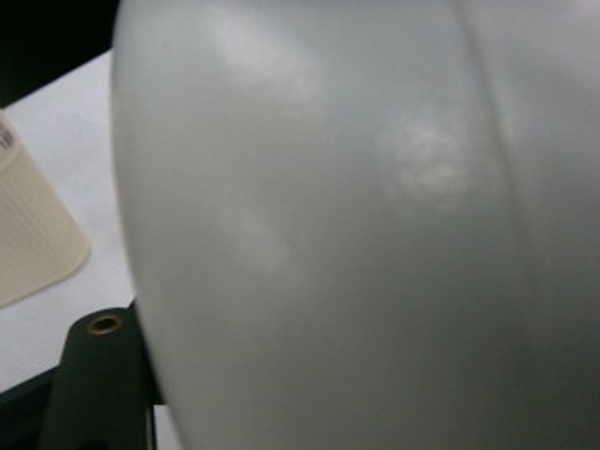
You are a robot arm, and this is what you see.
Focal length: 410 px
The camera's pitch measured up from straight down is 38 degrees.
